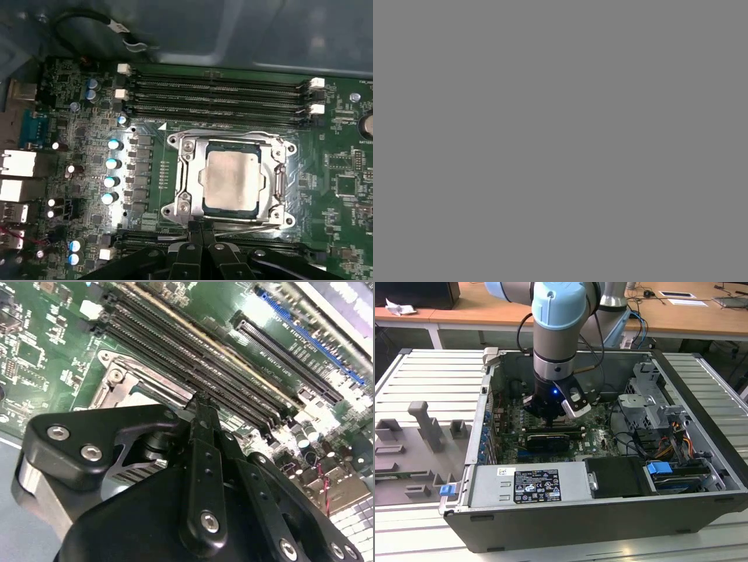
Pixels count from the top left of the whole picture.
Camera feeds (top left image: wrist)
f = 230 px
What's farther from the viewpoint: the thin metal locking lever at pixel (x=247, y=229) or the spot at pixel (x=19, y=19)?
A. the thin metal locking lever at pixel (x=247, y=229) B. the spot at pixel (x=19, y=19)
A
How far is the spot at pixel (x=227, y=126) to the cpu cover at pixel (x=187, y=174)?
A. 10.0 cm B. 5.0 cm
B
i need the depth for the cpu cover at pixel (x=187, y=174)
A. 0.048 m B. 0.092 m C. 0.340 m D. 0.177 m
D
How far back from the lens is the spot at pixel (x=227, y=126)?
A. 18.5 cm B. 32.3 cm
A
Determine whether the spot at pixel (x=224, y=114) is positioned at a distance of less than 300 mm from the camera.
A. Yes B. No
A
